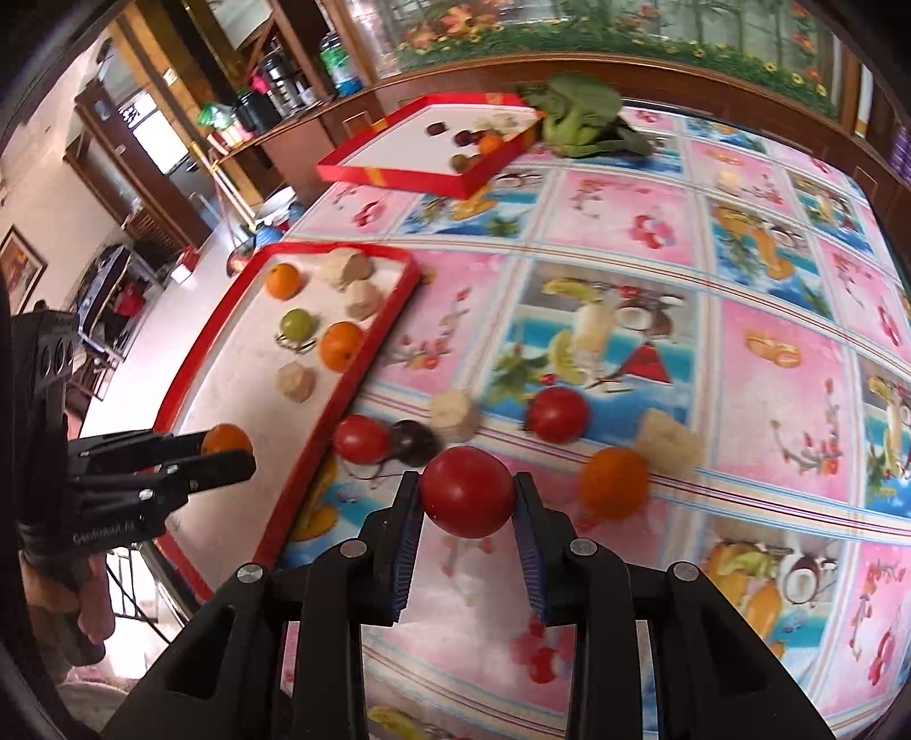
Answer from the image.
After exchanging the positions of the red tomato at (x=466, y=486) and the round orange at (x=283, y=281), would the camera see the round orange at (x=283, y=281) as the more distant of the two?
no

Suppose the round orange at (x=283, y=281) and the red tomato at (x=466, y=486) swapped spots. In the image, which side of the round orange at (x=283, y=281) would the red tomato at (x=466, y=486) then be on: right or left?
left

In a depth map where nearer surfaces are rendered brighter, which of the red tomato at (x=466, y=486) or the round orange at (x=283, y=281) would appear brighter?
the red tomato

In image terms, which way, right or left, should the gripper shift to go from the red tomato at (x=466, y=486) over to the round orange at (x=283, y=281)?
left

